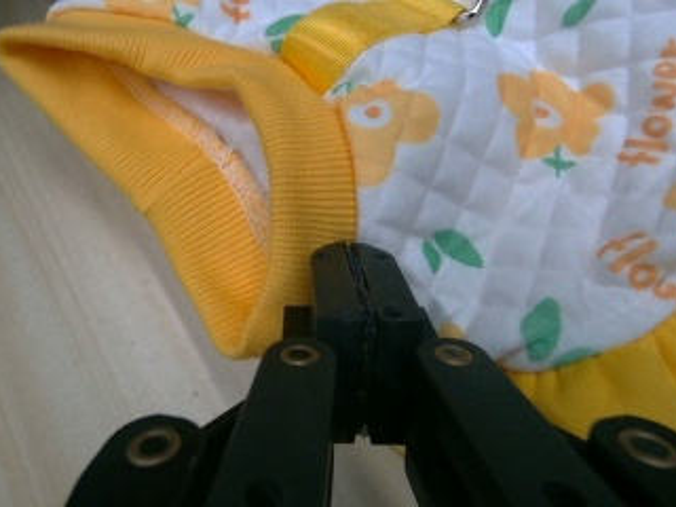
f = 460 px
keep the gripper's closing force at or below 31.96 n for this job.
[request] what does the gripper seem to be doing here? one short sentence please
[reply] it seems to be handling a small quilted garment on a flat surface.
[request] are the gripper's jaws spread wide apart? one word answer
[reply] no
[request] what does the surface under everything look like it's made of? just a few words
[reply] light wood or wood-look material
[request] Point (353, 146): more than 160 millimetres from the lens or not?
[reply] no
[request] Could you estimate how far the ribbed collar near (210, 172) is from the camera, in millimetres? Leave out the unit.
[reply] 100
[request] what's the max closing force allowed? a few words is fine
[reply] 31.96 n
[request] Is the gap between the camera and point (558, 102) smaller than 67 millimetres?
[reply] no
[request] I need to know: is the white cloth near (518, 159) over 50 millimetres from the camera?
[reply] yes
